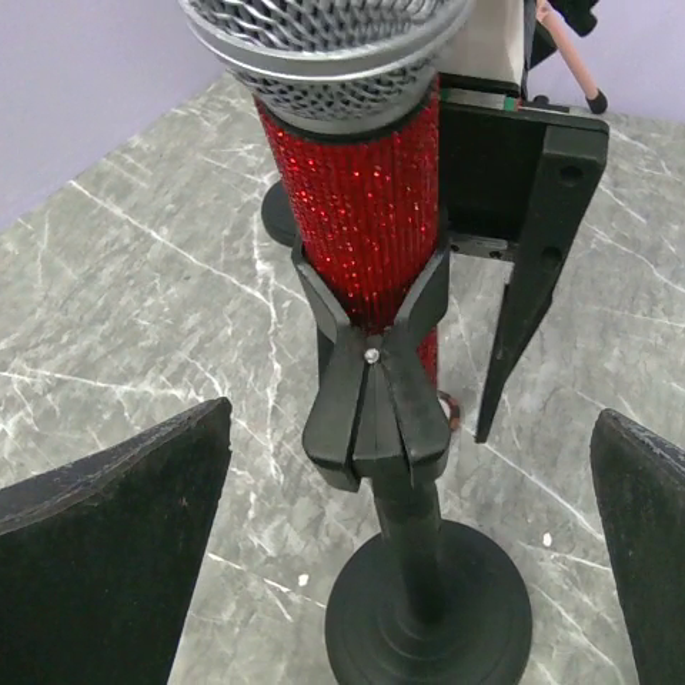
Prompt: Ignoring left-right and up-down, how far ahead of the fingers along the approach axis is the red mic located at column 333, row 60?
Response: 3.5 cm.

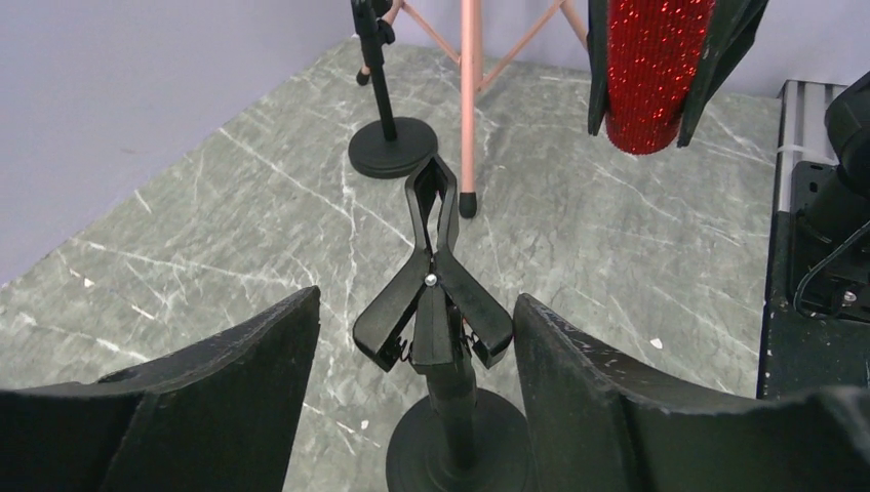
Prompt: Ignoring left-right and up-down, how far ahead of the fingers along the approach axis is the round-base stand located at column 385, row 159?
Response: 34.2 cm.

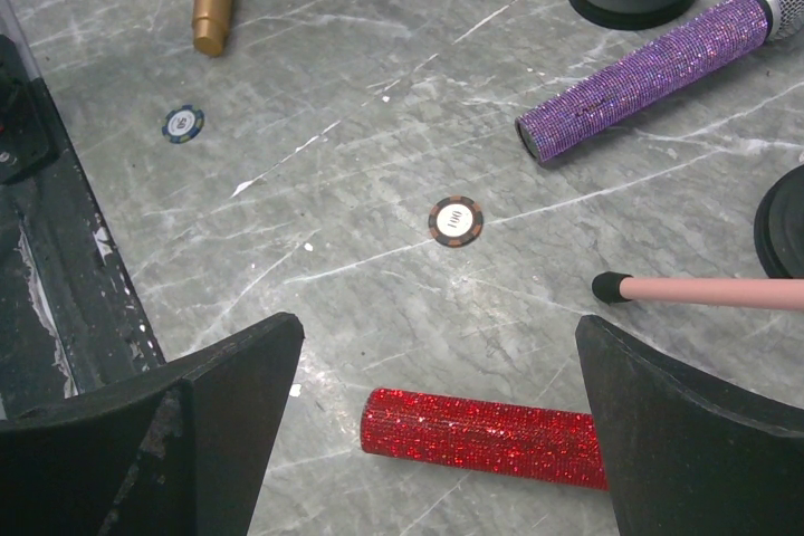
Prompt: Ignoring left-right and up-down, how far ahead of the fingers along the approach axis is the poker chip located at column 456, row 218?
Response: 17.4 cm.

